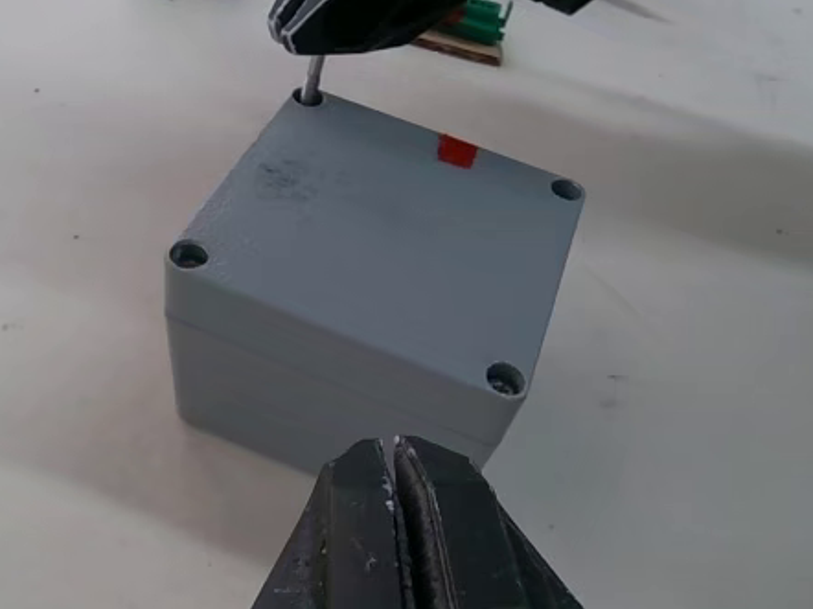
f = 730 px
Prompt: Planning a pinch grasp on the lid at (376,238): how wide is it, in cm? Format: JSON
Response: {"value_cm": 7.4}

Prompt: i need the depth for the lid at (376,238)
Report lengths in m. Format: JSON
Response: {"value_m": 0.151}

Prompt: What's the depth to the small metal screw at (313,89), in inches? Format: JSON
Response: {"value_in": 6.8}

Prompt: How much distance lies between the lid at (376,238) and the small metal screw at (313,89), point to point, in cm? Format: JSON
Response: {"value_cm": 4.9}

